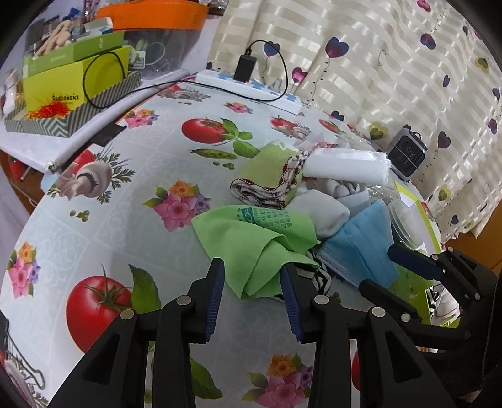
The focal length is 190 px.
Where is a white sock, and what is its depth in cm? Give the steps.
Location: (326, 213)
Edge pixels: (298, 194), (339, 229)
Size in pixels = √((339 − 298)² + (229 − 194)²) = 54 px
Actual size ≈ 4.9 cm
Depth = focal length × actual size / size in pixels = 190 × 4.9 / 54 = 17.2 cm
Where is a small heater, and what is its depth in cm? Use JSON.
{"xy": [406, 154], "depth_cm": 39.9}
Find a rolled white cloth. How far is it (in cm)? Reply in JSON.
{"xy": [345, 166], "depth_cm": 18.7}
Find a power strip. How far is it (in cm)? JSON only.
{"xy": [248, 88], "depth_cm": 36.9}
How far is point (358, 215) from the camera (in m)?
0.15
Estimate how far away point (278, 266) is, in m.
0.12
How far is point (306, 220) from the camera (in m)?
0.14
